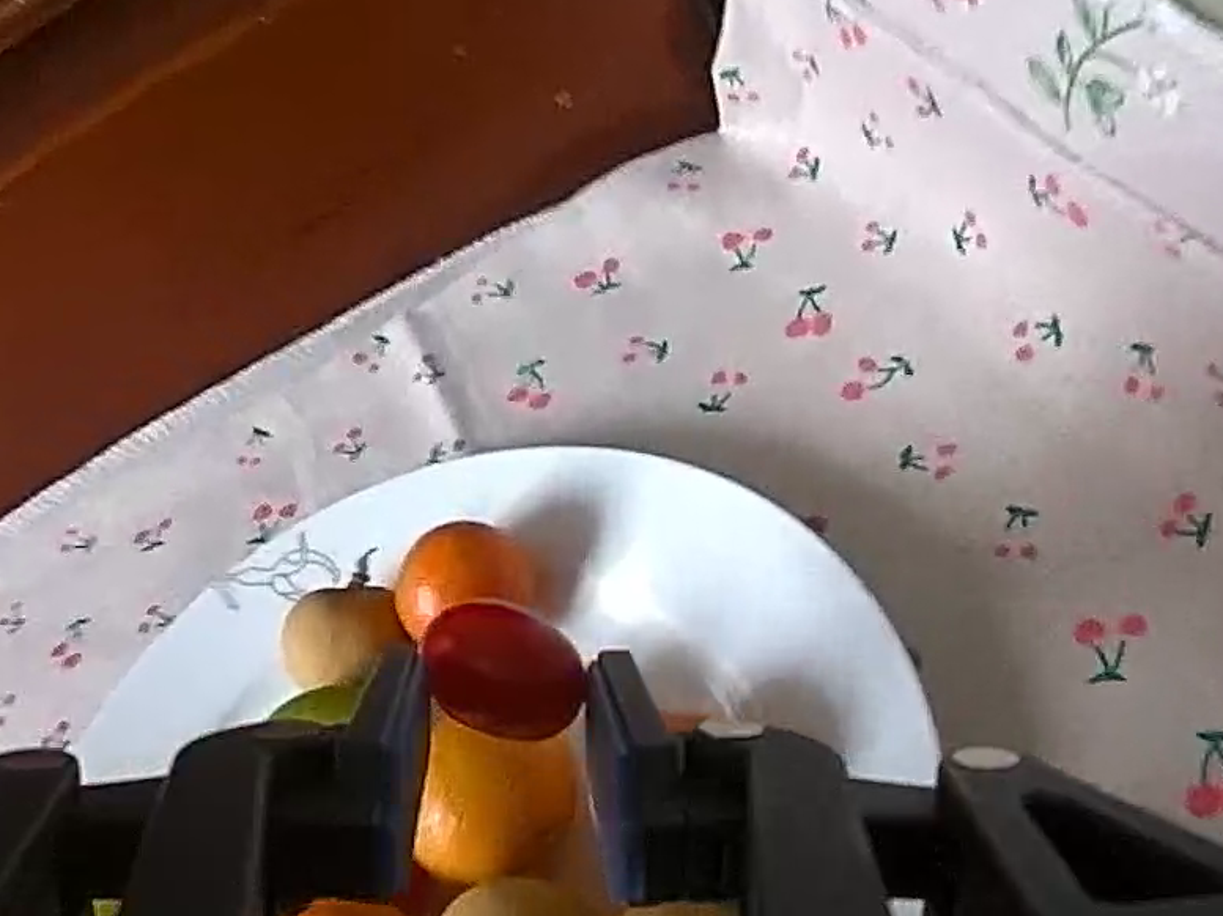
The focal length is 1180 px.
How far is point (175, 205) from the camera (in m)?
0.330
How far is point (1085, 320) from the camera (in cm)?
23.2
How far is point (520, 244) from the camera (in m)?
0.351
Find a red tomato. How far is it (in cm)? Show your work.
Position in the image: (502, 666)
Edges: (473, 728), (531, 612)
Size in the image = sqrt((531 - 473)^2 + (728 - 612)^2) = 130 px
True size ≈ 1.6 cm
Depth = focal length * true size / size in the image = 1180 * 1.6 / 130 = 14.5 cm
